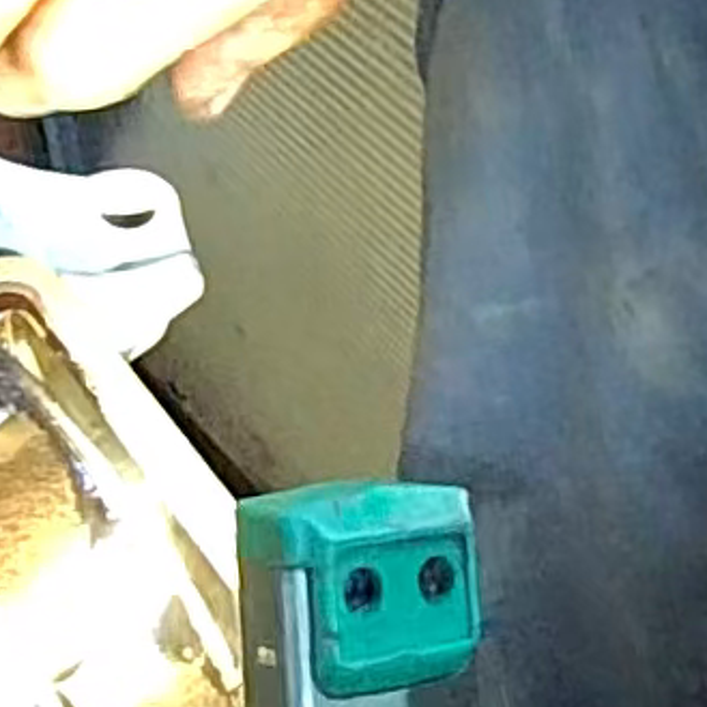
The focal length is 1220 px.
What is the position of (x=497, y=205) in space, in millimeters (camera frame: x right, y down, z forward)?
(33, -35, 296)

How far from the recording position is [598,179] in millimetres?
266

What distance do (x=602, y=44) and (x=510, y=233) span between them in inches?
2.31

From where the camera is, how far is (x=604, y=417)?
1.029ft

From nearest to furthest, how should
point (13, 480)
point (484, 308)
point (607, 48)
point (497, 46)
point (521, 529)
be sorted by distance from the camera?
point (13, 480) < point (607, 48) < point (497, 46) < point (484, 308) < point (521, 529)

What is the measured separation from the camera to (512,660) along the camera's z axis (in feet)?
1.247

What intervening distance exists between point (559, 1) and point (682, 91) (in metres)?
0.030

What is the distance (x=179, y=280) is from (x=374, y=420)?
1.043 feet

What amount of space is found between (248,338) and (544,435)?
0.250 meters

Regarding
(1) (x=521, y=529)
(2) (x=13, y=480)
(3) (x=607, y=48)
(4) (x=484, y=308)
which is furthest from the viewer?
(1) (x=521, y=529)

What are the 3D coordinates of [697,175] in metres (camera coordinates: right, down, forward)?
(0.067, -0.035, 0.257)

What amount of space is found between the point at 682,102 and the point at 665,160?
13mm

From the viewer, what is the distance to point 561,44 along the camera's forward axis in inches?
10.19

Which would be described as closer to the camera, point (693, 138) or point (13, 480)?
point (13, 480)

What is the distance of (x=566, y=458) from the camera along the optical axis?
330 mm

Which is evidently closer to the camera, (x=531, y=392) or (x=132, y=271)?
(x=132, y=271)

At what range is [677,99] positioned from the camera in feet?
0.815

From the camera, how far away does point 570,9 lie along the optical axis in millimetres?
253

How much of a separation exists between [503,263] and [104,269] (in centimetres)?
10.0

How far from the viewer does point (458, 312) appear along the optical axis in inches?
12.60

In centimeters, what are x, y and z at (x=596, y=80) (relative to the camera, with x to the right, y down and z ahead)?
(4.7, -5.4, 25.5)

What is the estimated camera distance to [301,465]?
0.567 m

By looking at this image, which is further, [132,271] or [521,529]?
[521,529]
